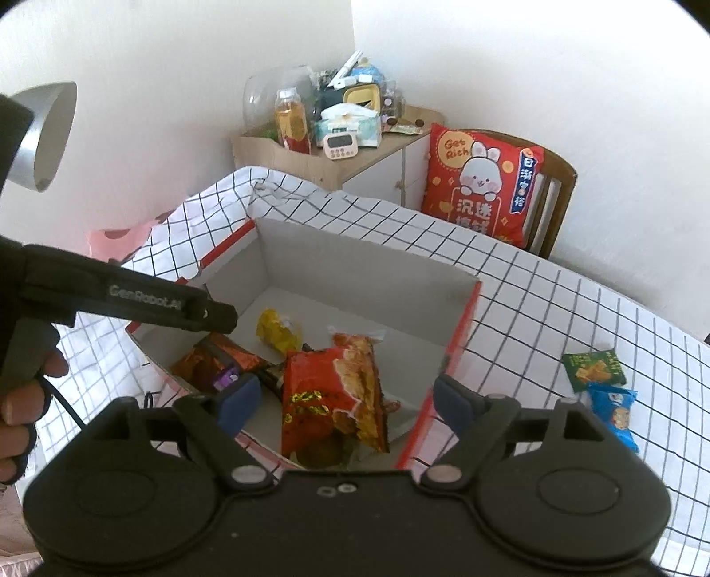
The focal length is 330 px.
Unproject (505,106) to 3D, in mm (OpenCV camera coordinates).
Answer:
(480, -605, 802)

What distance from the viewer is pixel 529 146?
80.8cm

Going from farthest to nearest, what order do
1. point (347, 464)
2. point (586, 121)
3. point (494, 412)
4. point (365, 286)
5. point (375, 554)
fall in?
point (586, 121) → point (365, 286) → point (347, 464) → point (494, 412) → point (375, 554)

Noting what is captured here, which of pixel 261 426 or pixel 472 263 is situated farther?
pixel 472 263

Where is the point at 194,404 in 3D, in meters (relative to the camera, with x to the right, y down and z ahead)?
(-0.044, 0.029, 0.084)

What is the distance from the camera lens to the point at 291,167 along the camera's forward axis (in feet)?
2.177

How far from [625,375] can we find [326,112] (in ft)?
2.727

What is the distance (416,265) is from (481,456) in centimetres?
26.2

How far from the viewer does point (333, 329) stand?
15.24 inches

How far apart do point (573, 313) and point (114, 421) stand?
1.576 ft

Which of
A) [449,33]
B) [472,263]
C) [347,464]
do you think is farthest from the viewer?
[449,33]

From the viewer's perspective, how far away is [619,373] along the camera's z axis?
28.8 centimetres

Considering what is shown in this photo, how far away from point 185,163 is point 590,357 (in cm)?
85.4

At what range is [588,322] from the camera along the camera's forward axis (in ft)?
1.189

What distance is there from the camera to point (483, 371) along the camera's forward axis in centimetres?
33.2

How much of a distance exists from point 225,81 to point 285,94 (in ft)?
0.643

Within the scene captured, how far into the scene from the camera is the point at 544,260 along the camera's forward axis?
0.454 meters

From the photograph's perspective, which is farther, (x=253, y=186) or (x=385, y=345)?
(x=253, y=186)

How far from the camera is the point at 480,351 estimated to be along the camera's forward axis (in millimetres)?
351

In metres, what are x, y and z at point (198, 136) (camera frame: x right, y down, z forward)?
(-0.359, -0.397, 0.654)

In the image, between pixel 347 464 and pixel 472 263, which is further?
pixel 472 263

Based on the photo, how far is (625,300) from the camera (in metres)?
0.380
